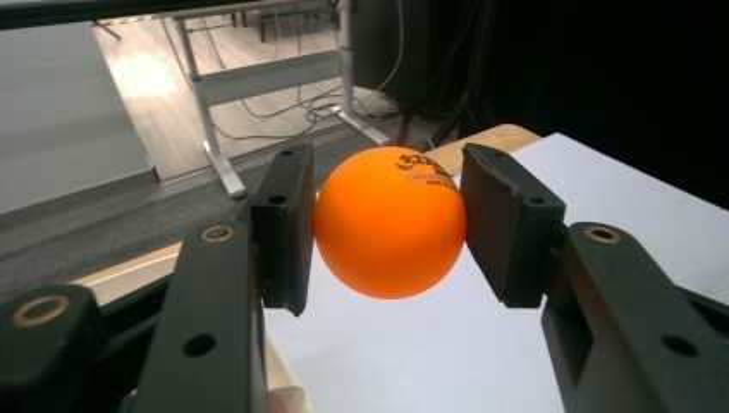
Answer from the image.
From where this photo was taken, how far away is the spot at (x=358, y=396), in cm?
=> About 30.7 cm
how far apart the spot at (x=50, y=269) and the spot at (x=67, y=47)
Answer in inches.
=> About 31.7 in
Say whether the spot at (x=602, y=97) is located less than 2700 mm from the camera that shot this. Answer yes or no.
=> Yes
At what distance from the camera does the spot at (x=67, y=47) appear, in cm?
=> About 134.6 cm
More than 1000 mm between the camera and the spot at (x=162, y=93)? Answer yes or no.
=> Yes
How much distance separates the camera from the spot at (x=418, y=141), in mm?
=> About 2085 mm
